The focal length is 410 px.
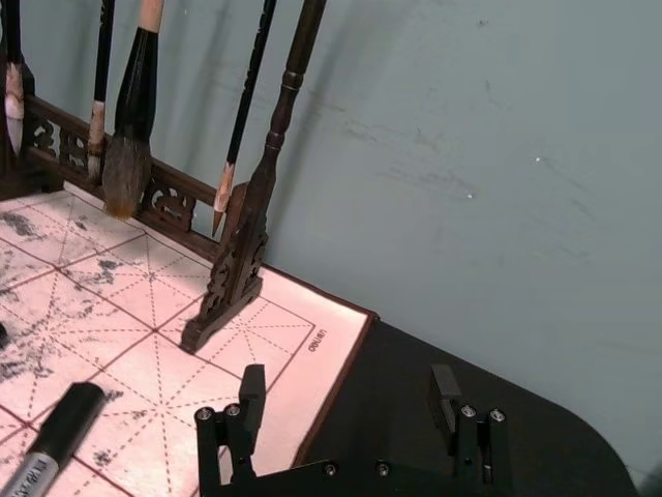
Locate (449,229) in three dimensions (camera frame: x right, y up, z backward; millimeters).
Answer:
(115, 18, -387)

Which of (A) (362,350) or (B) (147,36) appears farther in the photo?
(A) (362,350)

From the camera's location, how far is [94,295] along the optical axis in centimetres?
32.0

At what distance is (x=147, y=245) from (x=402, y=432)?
0.948 feet

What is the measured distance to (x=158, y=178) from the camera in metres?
0.320

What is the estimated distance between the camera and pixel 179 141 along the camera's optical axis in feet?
1.423

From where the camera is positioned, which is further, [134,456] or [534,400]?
[534,400]

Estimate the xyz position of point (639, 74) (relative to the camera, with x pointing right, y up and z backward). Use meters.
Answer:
(0.237, 0.133, -0.307)

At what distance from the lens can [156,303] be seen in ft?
1.101

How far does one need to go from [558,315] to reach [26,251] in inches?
18.78

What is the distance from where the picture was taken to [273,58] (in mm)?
377

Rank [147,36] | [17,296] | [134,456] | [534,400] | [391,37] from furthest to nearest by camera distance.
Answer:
1. [534,400]
2. [391,37]
3. [17,296]
4. [147,36]
5. [134,456]

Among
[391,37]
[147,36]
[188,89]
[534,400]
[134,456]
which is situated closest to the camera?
[134,456]

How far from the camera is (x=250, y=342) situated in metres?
0.335

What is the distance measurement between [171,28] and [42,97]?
192mm

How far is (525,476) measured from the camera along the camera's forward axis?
301 millimetres

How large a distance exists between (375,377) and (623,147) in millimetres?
275

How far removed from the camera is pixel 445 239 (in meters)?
0.391

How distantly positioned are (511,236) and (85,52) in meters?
0.473

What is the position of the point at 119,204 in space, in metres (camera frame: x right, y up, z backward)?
(-0.160, 0.034, -0.311)

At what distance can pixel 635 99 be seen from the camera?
313 mm

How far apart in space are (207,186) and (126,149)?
0.061 meters

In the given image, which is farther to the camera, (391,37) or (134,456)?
(391,37)
